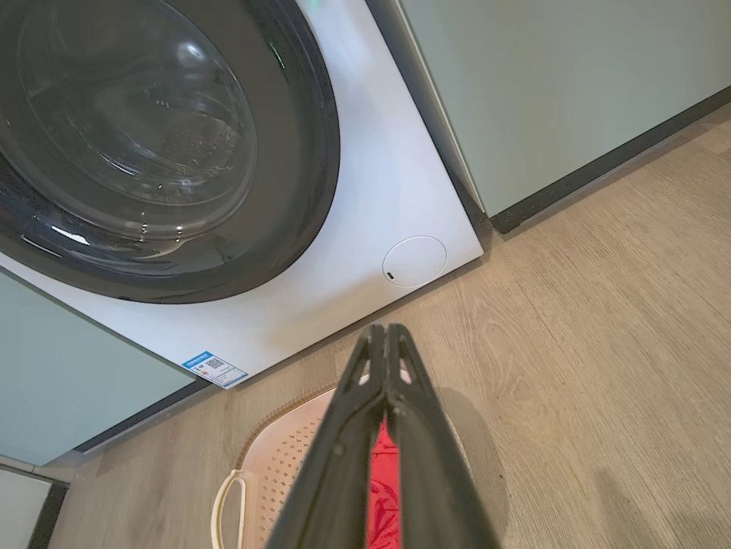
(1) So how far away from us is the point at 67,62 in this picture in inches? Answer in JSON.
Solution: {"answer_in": 15.7}
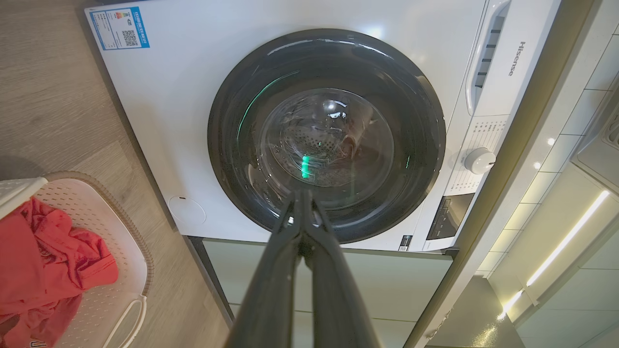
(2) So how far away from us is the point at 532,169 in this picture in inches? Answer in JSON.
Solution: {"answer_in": 17.8}
